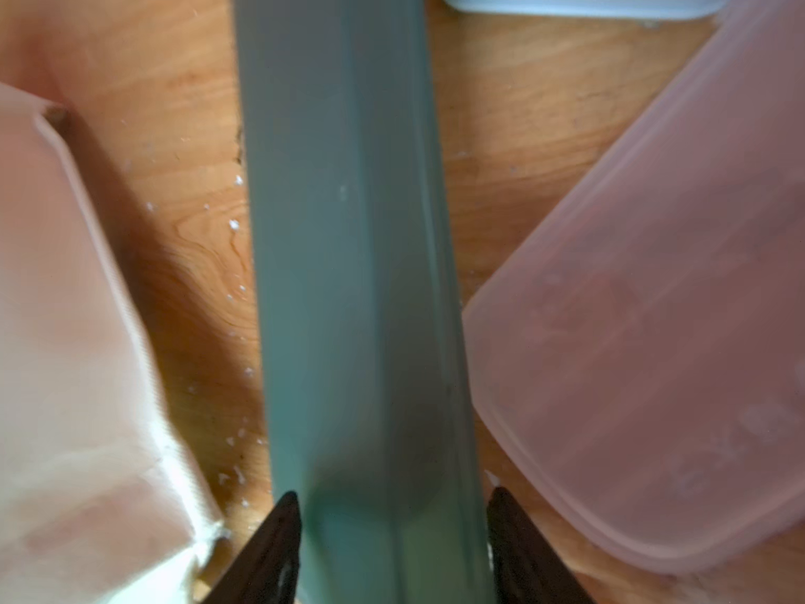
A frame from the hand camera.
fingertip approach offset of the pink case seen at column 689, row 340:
1.2 centimetres
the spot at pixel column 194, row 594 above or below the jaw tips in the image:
below
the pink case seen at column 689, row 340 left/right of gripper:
right
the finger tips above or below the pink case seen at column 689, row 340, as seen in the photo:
below
